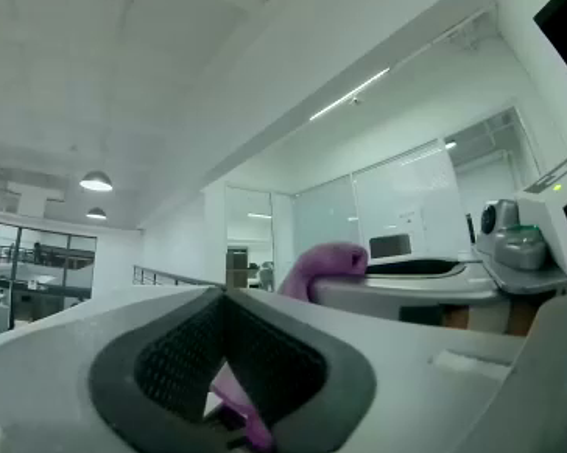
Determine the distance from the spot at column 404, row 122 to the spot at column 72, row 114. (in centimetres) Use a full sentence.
Measured in 3D, the distance from the spot at column 404, row 122 to the spot at column 72, row 114 is 492 cm.

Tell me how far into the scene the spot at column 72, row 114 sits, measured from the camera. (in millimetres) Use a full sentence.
The spot at column 72, row 114 lies at roughly 2491 mm from the camera.

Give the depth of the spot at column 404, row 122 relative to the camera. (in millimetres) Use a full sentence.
The camera sees the spot at column 404, row 122 at a depth of 2680 mm.

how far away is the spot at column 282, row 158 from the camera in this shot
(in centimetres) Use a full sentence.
The spot at column 282, row 158 has a depth from the camera of 411 cm.

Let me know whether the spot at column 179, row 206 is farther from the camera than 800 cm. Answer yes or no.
no

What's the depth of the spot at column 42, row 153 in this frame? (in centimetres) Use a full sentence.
The camera sees the spot at column 42, row 153 at a depth of 318 cm.

